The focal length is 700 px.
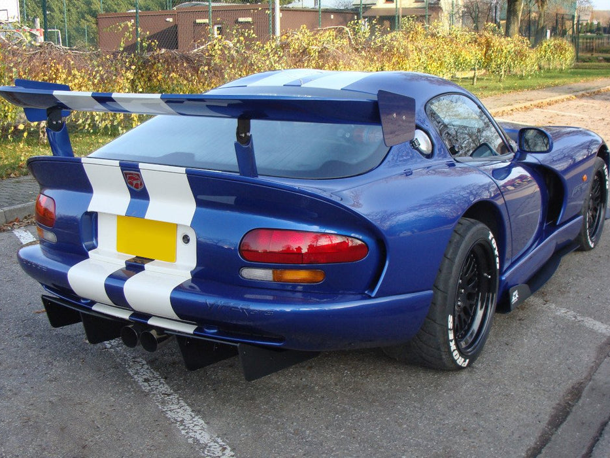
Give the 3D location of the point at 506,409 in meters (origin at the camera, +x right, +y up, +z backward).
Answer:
(0.87, -0.78, -3.00)

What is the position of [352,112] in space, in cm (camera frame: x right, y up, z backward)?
(17, 42, -253)

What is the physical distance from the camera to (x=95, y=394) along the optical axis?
3.13 meters

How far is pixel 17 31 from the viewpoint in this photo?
986 centimetres

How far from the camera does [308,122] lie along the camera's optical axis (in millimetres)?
2981

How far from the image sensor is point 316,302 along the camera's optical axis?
104 inches

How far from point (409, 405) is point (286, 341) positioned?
0.71 meters

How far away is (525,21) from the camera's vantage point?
5133 centimetres

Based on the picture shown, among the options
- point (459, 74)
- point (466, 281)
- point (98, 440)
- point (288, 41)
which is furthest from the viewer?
point (459, 74)

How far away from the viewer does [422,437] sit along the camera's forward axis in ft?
9.07

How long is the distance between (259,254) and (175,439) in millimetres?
816

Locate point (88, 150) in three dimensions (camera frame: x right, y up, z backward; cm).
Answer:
(-283, 102, -907)

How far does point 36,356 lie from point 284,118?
1.89m

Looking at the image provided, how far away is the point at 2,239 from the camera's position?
5939 mm

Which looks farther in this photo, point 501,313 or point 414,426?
point 501,313

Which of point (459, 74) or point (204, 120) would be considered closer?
point (204, 120)

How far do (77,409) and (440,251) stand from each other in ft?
5.59

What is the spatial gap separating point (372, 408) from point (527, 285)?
4.57 ft

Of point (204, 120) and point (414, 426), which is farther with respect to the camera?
point (204, 120)

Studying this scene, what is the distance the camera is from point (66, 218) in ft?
10.1

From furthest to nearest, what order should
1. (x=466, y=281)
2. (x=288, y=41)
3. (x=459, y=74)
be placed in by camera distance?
1. (x=459, y=74)
2. (x=288, y=41)
3. (x=466, y=281)

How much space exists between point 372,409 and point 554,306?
184 cm

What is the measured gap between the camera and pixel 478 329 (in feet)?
11.5
